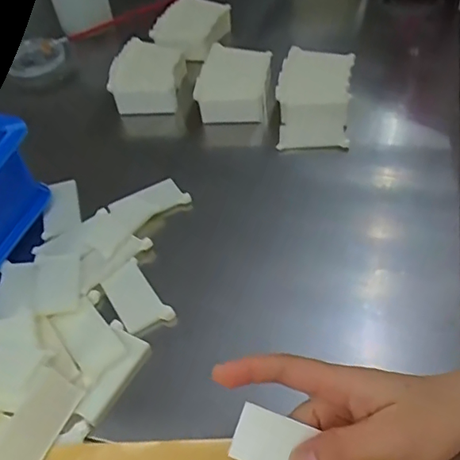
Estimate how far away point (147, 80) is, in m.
0.616
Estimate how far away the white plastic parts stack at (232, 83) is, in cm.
61.0
